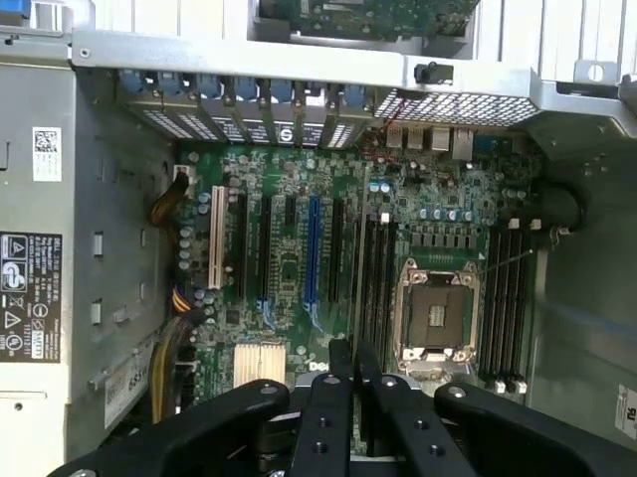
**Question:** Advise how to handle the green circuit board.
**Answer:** Hold it by the edges and avoid static.

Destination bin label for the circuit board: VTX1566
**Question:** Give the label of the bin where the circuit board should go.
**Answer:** VTX1566

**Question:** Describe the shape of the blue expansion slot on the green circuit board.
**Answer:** It is a long, narrow, straight strip.

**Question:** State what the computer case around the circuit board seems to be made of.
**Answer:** The case seems to be made of sheet metal.

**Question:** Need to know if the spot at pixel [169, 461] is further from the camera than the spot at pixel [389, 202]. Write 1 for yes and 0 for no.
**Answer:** 0

